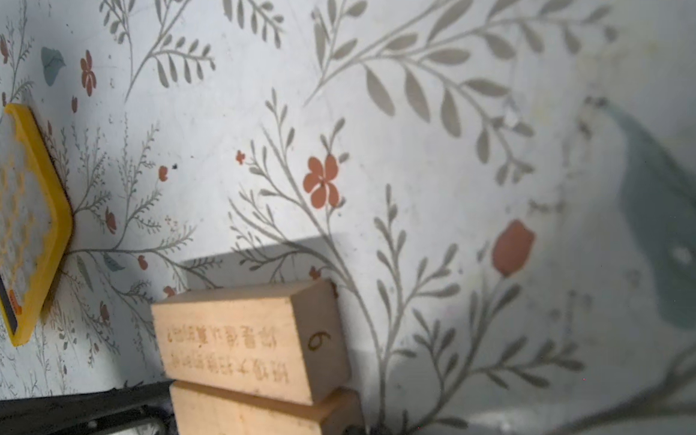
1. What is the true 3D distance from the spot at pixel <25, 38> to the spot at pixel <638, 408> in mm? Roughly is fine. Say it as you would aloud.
Three hundred millimetres.
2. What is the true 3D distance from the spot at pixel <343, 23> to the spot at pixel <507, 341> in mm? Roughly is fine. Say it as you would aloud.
Seventy-one millimetres.
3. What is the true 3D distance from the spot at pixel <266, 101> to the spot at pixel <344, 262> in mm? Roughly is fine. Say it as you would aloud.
Forty-five millimetres.
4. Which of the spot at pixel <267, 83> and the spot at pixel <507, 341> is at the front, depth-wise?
The spot at pixel <507, 341>.
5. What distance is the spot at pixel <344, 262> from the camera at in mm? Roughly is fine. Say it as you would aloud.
Ninety-nine millimetres.
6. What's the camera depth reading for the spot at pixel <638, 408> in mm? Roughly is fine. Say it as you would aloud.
Sixty-two millimetres.
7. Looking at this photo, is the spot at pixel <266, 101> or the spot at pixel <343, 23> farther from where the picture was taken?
The spot at pixel <266, 101>.
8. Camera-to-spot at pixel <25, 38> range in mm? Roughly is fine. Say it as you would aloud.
Two hundred twenty-eight millimetres.
